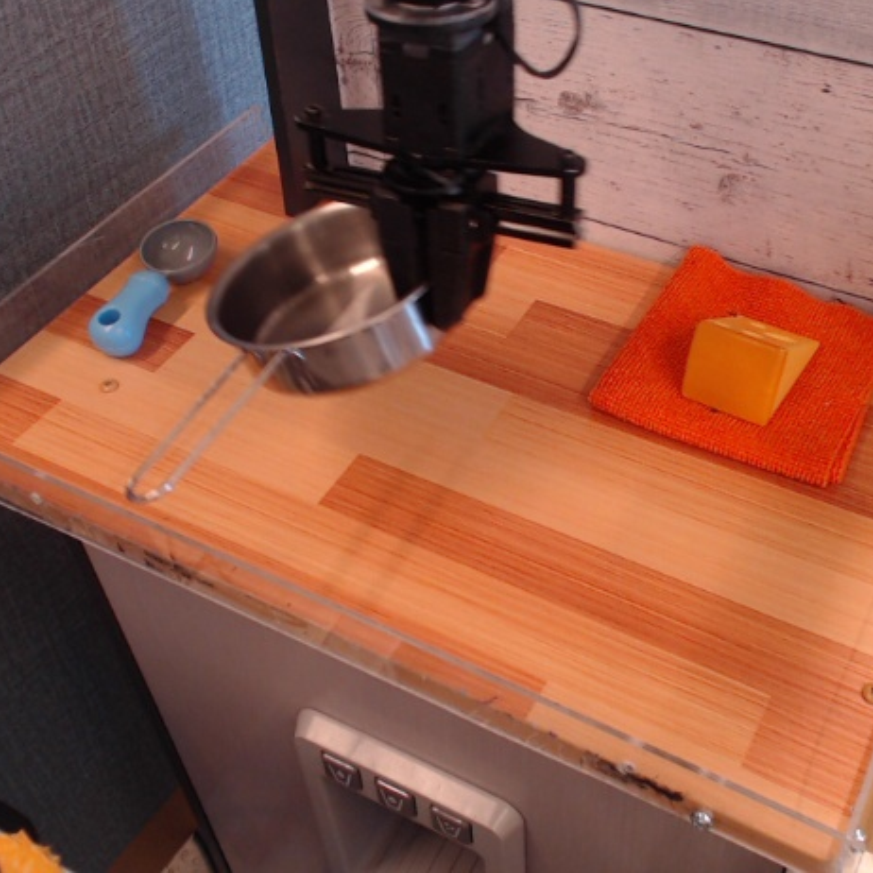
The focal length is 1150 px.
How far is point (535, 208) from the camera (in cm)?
38.4
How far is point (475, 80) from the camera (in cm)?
36.4
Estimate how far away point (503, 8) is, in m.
0.37
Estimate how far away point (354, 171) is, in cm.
40.5
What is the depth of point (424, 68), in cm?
35.7
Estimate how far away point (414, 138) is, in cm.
37.3
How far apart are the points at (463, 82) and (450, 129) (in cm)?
1.6
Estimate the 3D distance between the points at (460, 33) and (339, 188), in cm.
8.3
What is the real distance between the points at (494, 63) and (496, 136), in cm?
2.4
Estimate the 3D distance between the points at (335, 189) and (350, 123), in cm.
2.5
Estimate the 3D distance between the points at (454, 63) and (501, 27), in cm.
3.1
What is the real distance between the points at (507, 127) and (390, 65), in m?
0.05
